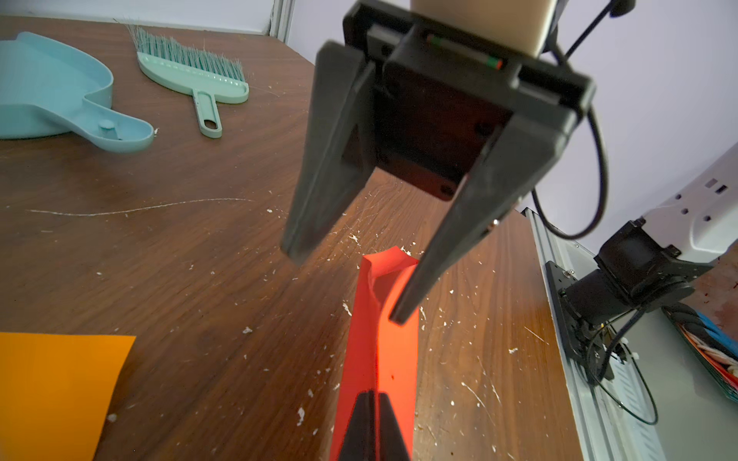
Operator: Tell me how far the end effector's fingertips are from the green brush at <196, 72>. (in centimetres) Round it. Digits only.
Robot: 41
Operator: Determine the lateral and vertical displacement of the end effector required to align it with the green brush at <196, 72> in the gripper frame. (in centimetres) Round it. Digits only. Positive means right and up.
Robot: [-22, 13]
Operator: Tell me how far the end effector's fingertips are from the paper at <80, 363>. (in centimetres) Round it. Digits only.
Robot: 15
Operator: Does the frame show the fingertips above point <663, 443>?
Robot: yes
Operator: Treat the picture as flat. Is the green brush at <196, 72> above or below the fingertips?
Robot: above
